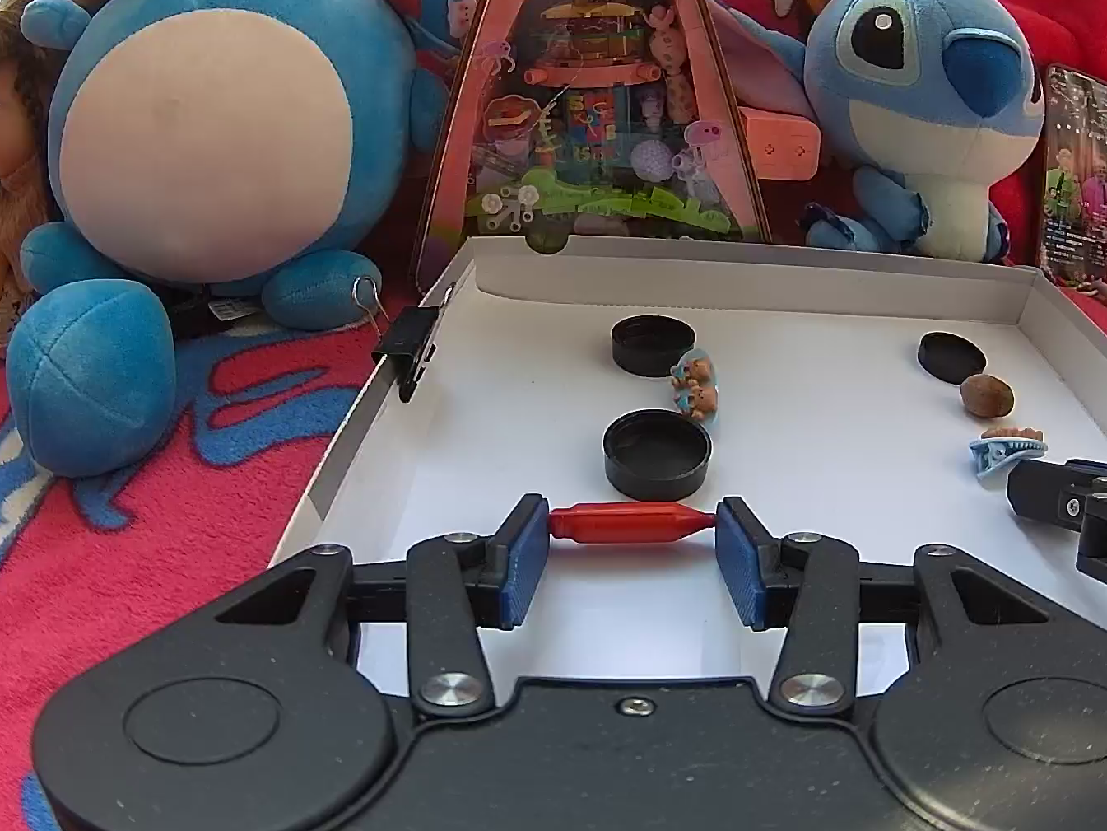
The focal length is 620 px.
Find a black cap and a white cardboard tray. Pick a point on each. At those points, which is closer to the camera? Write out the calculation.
Black cap: at (655, 451), depth ≈ 19.2 cm
White cardboard tray: at (834, 432), depth ≈ 21.7 cm
Comparison: 19.2 < 21.7
Answer: black cap
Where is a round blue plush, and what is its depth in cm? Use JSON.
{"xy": [106, 391], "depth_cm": 15.6}
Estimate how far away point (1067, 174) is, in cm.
35.3
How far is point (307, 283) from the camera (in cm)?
25.6
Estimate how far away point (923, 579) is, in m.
0.086
